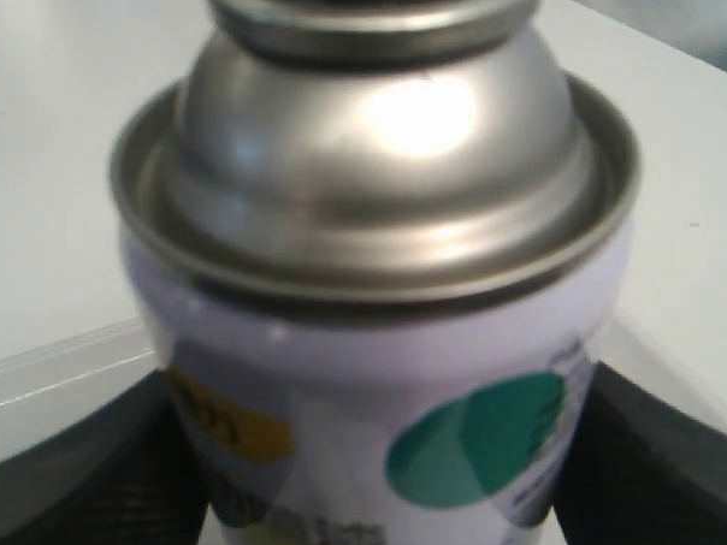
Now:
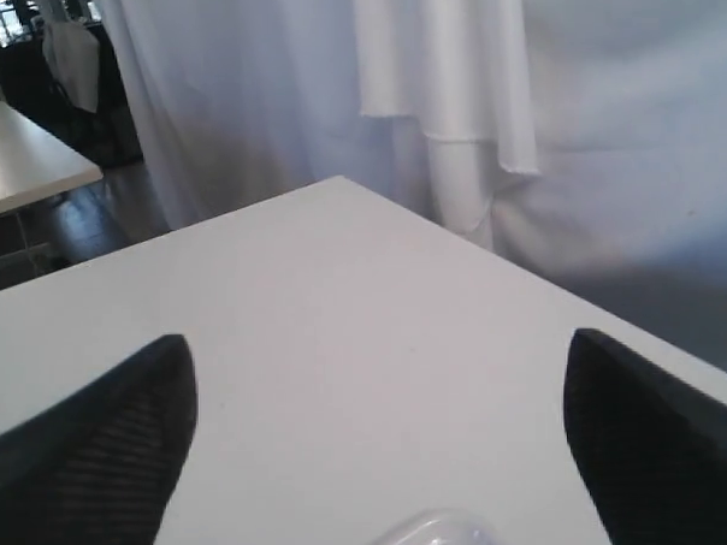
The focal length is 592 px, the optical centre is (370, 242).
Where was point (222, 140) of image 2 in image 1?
out of view
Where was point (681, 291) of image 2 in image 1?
out of view
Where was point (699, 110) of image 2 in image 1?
out of view
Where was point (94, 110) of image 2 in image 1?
out of view
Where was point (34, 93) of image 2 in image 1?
out of view
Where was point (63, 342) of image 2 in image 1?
[61, 24]
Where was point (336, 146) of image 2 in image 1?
out of view
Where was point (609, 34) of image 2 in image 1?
out of view
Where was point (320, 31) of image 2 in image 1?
out of view
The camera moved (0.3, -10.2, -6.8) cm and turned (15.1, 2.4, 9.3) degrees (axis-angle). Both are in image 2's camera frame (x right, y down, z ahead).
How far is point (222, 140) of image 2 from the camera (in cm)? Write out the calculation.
In image 1: out of view, so can't triangulate
Depth ≈ 159.7 cm
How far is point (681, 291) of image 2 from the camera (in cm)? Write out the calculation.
In image 1: out of view, so can't triangulate
Depth ≈ 64.4 cm
